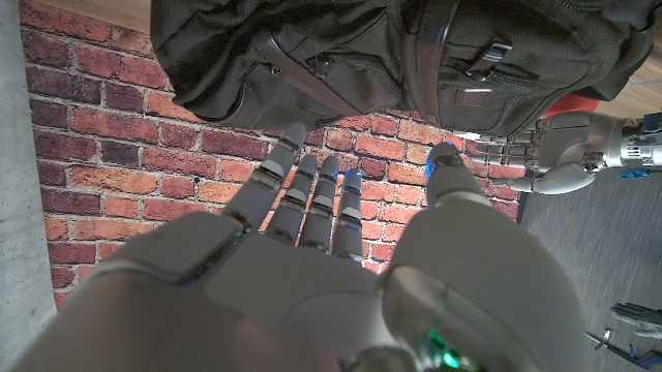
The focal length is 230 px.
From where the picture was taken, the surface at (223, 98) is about 243 millimetres away.
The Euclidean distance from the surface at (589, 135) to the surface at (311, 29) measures 420 millimetres.
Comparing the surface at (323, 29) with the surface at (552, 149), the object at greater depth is the surface at (552, 149).
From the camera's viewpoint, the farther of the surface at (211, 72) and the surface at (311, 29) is the surface at (211, 72).
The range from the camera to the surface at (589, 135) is 337 millimetres.
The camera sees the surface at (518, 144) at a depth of 418 millimetres.
